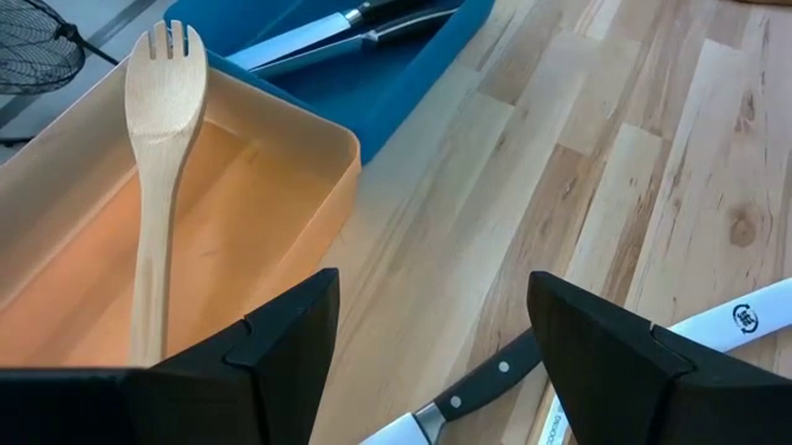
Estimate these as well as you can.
(1) Counting items across the picture from one side, which side, right or left, should you count from for the wooden fork at pixel (159, 148) to be counted after the white blade at pixel (720, 326)?
Solution: Right.
(2) Suppose the wooden fork at pixel (159, 148) leans over sideways onto the white blade at pixel (720, 326). Which side of the wooden fork at pixel (159, 148) should be propped, left or right, camera's view?
Solution: Right.
